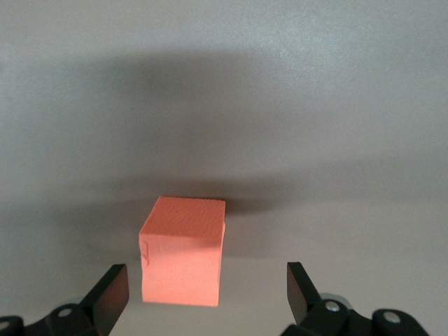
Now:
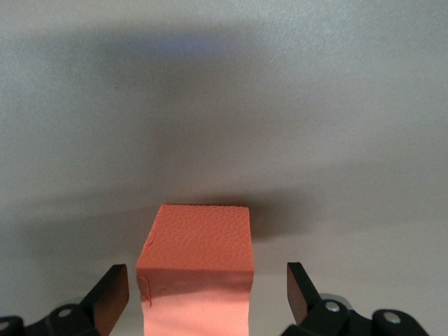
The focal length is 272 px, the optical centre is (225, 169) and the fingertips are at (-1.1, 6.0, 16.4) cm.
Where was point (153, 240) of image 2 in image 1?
[152, 218]
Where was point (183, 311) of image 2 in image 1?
[171, 271]
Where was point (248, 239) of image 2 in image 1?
[221, 221]
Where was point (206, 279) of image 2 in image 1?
[188, 245]
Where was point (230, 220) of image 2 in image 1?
[210, 208]
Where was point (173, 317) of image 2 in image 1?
[163, 275]
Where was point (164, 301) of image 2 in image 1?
[158, 260]
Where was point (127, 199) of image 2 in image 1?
[133, 190]
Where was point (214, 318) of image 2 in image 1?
[194, 278]
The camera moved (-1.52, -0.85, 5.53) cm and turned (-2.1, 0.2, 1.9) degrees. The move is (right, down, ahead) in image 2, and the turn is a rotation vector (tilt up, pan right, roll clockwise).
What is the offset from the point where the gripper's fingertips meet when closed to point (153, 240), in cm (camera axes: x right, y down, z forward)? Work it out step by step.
Same point in image 1: (152, 218)
Lens distortion: small
With the camera's turn undone = (152, 218) rotated by (2.1, -0.2, -1.9) degrees = (153, 210)
Disparity in y = 210 - 240 = -30 px
Pixels from centre = 210 - 169 = 41 px
Depth = (focal length * move down - pixels from centre * move ahead) / disparity = (272 * (-0.85) - 41 * 5.53) / (-30) = (-231.2 - 226.73) / (-30) = -457.93 / (-30) = 15.3 cm
Right of the camera = (x - centre x) * depth / focal length = (153 - 225) * 15.3 / 272 = -4.1 cm
Down from the camera = (y - centre y) * depth / focal length = (240 - 169) * 15.3 / 272 = 4.0 cm
From the fingertips = (right, down, depth) - fingertips = (-4.1, 4.0, 15.3) - (-1.1, 6.0, 16.4) = (-3.0, -2.0, -1.1) cm
Between the fingers? no
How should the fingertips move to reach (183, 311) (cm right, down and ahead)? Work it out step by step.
Same point in image 1: (171, 271)
Lens distortion: small
With the camera's turn undone = (171, 271) rotated by (2.1, -0.2, -1.9) degrees = (174, 262)
Disparity in y = 262 - 311 = -49 px
Pixels from centre = 262 - 169 = 93 px
Depth = (focal length * move down - pixels from centre * move ahead) / disparity = (272 * (-0.85) - 93 * 5.53) / (-49) = (-231.2 - 514.29) / (-49) = -745.49 / (-49) = 15.2 cm
Right of the camera ~ -2.4 cm
Down from the camera ~ 8.1 cm
From the fingertips = (right, down, depth) - fingertips = (-2.4, 8.1, 15.2) - (-1.1, 6.0, 16.4) = (-1.3, 2.1, -1.2) cm
Between the fingers? no
